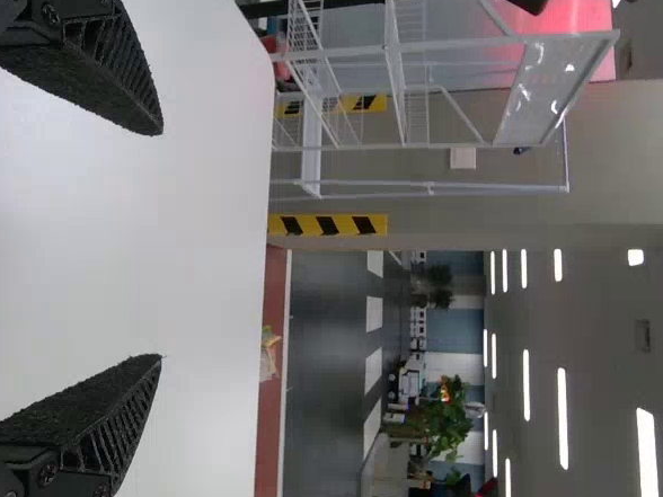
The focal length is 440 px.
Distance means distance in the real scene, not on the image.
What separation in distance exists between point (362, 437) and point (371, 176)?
518.6 centimetres

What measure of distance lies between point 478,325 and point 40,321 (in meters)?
11.980

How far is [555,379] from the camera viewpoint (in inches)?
246.47

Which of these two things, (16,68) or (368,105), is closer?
(16,68)

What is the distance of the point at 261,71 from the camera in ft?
1.998

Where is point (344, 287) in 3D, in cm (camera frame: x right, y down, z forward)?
(15.3, 45.7, 516.1)

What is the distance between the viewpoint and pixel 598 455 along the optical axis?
15.042ft

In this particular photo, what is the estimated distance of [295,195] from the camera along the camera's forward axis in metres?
2.260

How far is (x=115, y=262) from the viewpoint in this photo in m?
0.341

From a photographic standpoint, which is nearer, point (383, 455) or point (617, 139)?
point (617, 139)

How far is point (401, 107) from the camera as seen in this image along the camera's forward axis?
162.8cm

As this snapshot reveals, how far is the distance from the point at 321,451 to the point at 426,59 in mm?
3546

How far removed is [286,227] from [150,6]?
1.930 meters

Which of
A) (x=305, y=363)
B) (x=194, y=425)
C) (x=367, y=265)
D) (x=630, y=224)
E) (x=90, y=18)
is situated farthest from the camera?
(x=367, y=265)

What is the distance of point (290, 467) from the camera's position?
3257 mm

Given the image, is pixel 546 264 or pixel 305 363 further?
pixel 546 264

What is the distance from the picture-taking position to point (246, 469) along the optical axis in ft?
1.845

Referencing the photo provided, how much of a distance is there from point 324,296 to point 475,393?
8.552 m

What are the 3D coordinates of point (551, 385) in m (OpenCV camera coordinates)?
(3.252, 2.030, 6.463)

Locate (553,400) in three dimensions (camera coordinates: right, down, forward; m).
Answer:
(3.234, 2.223, 6.395)

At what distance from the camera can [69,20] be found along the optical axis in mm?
129

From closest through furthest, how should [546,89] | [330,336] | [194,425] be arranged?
[194,425]
[546,89]
[330,336]

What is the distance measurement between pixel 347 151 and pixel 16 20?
7.221 ft
